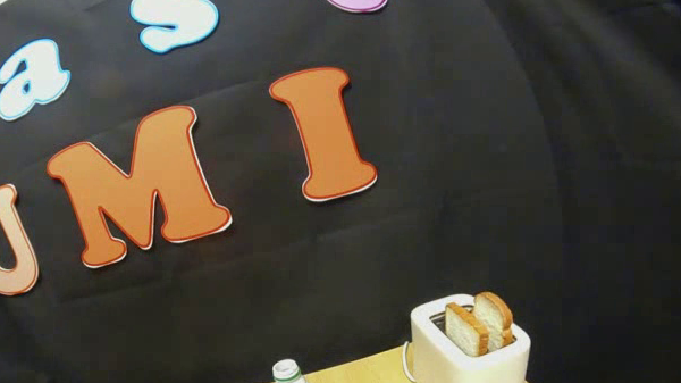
**Question:** How far off is the surface at <126, 227> from whoever took this picture?
**Answer:** 669 millimetres

**Question:** Estimate how far from the lens the surface at <112, 196> is.
**Answer:** 658 millimetres

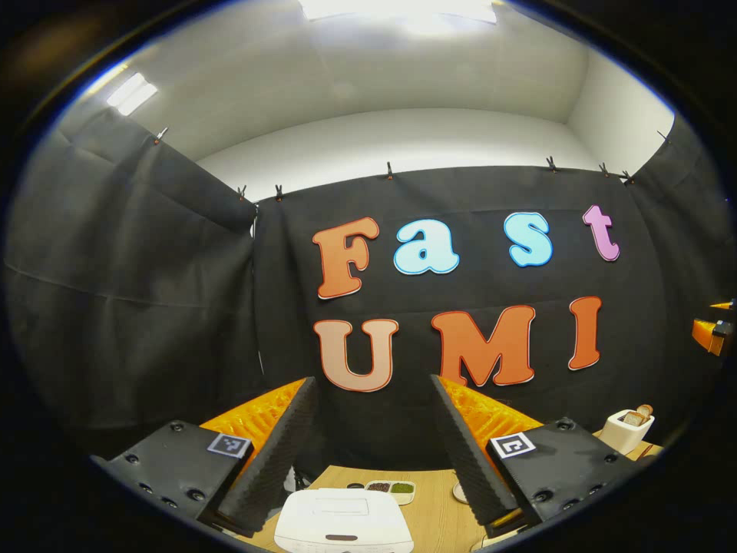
**Question:** How far off is the surface at <344, 207> from whoever took this picture?
**Answer:** 970 millimetres

**Question:** Estimate how far from the lens the surface at <434, 364> is.
**Answer:** 713 millimetres

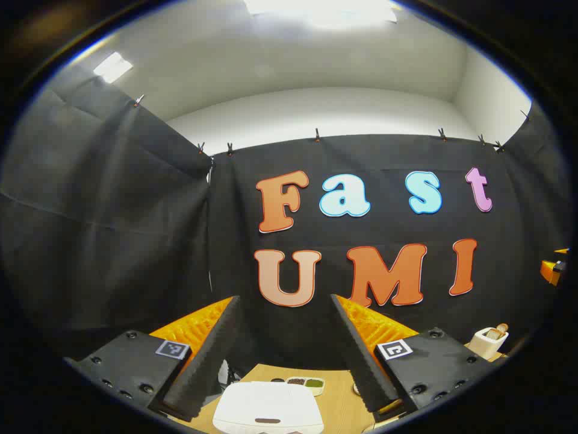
**Question:** How far off is the surface at <323, 334> from whoever took this picture?
**Answer:** 674 millimetres

**Question:** Estimate how far from the lens the surface at <336, 213> is.
**Answer:** 820 millimetres

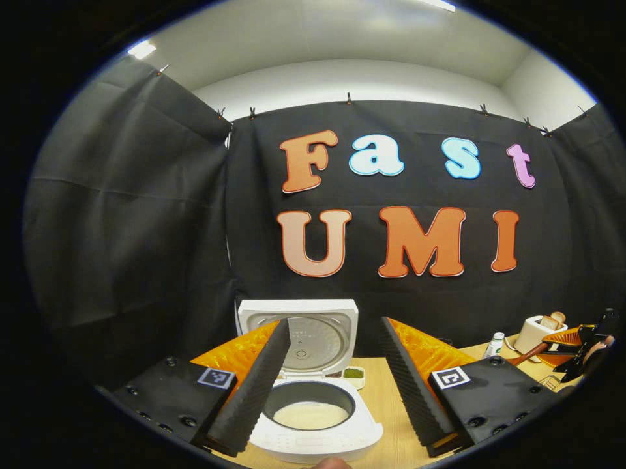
**Question:** How far off is the surface at <297, 196> from whoever took this picture?
**Answer:** 854 millimetres

**Question:** Estimate how far from the lens the surface at <242, 321> is.
**Answer:** 328 millimetres

